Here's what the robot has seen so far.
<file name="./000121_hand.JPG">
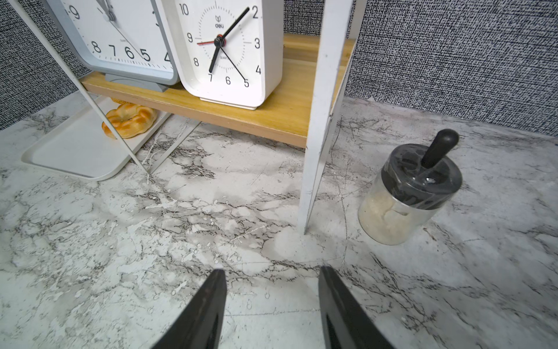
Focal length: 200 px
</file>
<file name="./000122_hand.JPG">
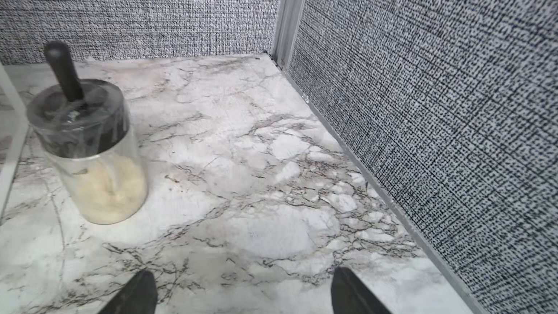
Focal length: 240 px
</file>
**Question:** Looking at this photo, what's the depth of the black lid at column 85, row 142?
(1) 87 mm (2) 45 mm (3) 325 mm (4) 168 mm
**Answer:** 4

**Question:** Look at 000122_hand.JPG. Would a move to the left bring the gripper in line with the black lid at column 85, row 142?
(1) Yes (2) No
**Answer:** 1

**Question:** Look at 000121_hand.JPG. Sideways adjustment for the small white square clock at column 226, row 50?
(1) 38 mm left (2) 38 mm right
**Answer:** 1

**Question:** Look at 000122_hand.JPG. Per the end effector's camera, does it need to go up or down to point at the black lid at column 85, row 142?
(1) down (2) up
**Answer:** 2

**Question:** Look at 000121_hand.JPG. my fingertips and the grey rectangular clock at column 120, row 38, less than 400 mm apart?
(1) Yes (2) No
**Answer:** 1

